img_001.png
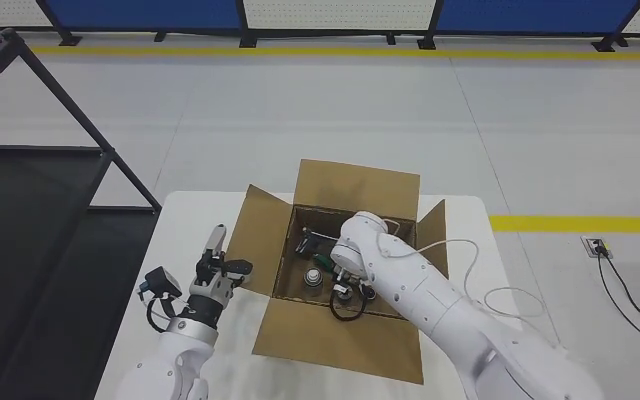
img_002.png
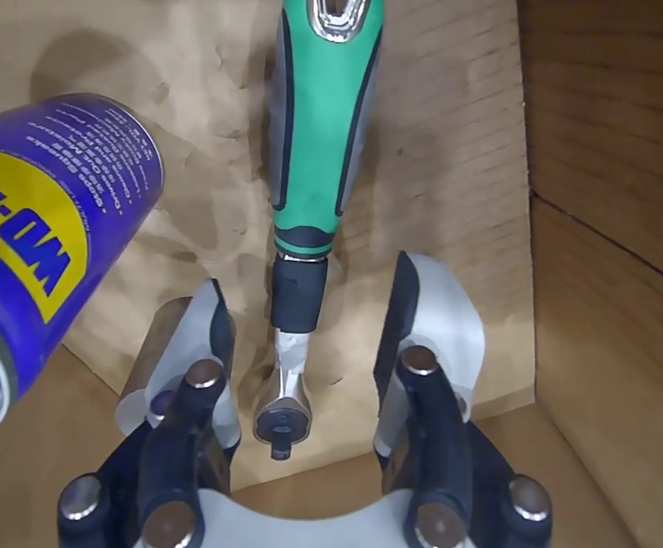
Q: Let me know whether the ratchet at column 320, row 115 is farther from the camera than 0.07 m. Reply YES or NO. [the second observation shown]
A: YES
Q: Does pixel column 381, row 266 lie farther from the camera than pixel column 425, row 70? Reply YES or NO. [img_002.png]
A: YES
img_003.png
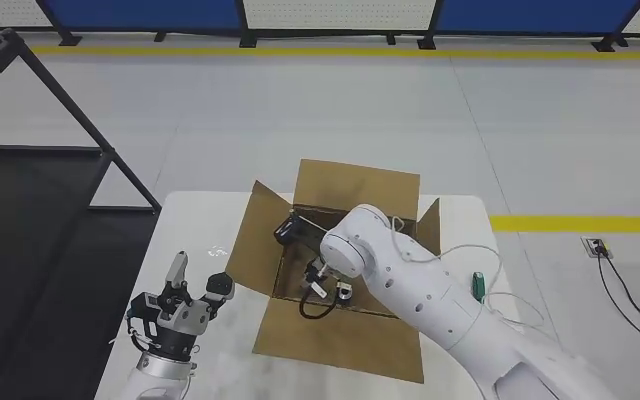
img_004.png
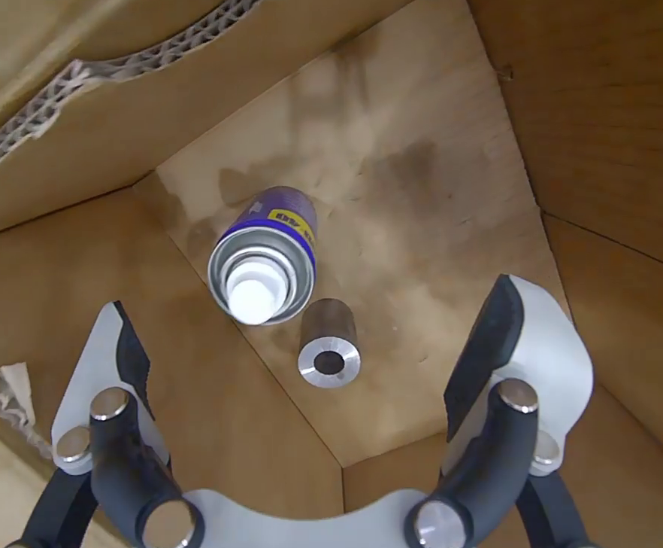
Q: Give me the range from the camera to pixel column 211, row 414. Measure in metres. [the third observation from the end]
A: 0.077
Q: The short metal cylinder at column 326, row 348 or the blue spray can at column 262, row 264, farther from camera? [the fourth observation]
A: short metal cylinder
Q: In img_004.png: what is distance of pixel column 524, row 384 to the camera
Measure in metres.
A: 0.079
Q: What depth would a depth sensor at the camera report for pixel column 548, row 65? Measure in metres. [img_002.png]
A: 0.105
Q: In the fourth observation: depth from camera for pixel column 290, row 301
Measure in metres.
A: 0.146
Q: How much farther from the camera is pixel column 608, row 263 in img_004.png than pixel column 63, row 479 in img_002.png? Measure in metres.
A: 0.039
